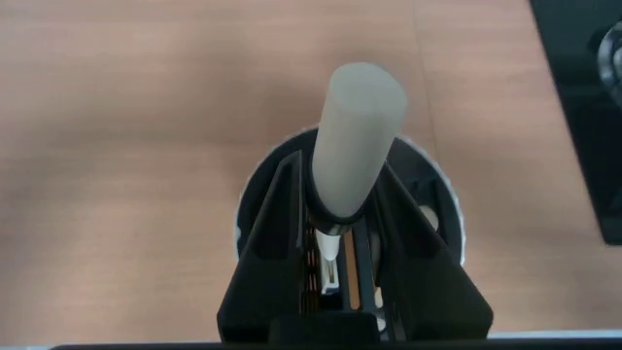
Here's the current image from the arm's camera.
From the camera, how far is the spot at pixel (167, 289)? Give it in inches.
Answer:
15 inches
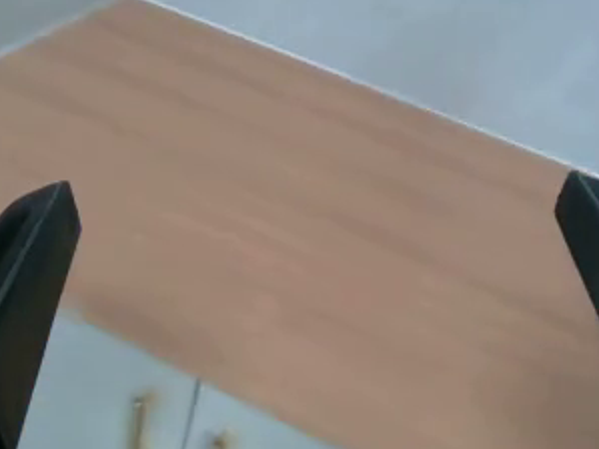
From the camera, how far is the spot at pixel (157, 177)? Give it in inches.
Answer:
28 inches
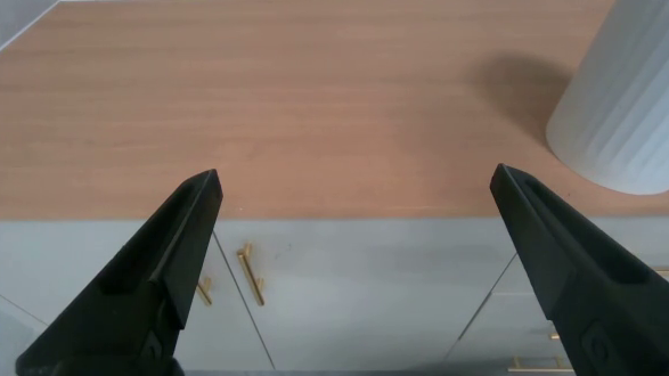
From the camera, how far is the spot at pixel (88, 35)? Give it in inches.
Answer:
27 inches
